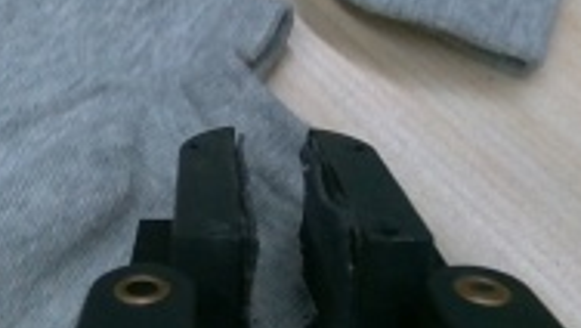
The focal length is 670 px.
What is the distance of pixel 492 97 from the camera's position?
5.51 inches

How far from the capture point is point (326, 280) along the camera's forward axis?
80 mm

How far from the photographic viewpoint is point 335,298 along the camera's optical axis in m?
0.08

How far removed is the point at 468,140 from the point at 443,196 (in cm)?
1.3

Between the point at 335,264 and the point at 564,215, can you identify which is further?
the point at 564,215

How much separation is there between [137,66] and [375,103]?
0.05 m

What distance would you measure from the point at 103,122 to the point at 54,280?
2.9cm

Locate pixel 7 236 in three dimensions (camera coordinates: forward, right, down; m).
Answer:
(0.102, -0.045, 0.012)

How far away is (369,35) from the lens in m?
0.15

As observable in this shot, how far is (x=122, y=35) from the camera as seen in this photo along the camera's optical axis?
5.39 inches

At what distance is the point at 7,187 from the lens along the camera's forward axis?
0.390ft

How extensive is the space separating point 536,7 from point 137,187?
0.09 metres

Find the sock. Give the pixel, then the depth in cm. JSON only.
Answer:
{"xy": [26, 32], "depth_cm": 13.7}

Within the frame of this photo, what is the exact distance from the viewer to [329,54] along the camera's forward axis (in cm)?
14.3

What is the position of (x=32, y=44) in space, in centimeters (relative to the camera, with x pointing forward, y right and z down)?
(13.6, -5.5, -2.5)

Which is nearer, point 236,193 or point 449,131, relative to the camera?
point 236,193

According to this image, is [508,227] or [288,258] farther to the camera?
[508,227]

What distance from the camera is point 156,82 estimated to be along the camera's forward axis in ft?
0.41
